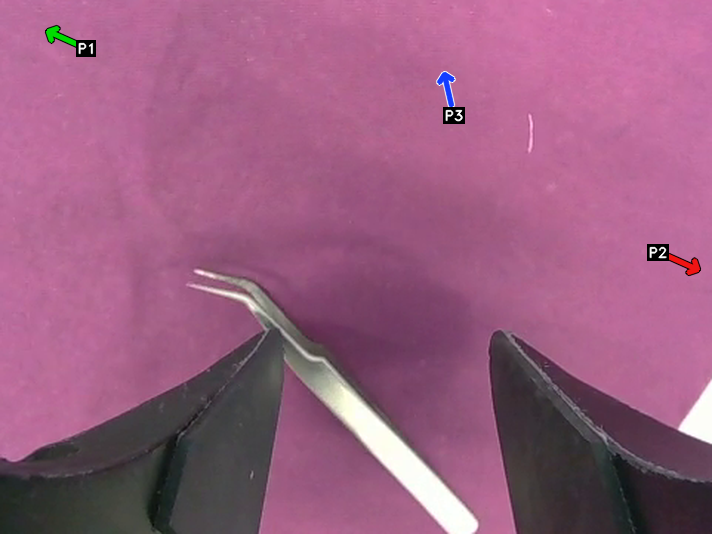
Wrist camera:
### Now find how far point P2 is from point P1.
Looks like 7.3 inches.

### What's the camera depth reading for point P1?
I'd estimate 5.6 inches.

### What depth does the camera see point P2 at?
Depth: 6.6 inches.

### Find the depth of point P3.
The depth is 5.9 inches.

